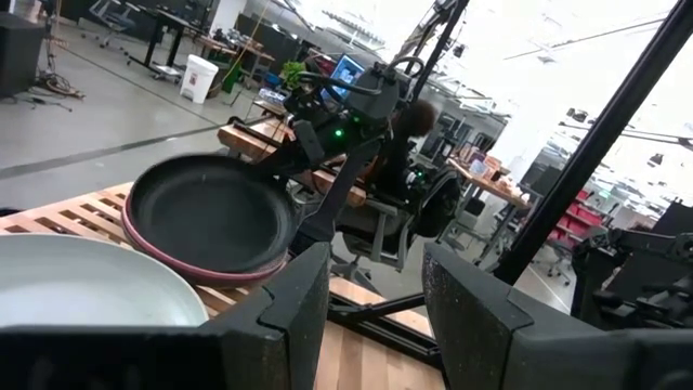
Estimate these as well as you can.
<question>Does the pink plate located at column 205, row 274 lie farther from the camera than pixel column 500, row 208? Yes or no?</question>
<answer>no</answer>
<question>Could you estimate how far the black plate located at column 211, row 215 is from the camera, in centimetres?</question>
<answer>That's 46.6 cm.</answer>
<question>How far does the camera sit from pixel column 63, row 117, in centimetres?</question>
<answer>The depth is 307.2 cm.</answer>
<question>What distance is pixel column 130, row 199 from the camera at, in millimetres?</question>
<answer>Roughly 387 mm.</answer>
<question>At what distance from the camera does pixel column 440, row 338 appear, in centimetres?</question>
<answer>I'd estimate 8.9 cm.</answer>
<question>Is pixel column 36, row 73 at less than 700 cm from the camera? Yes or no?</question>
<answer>yes</answer>
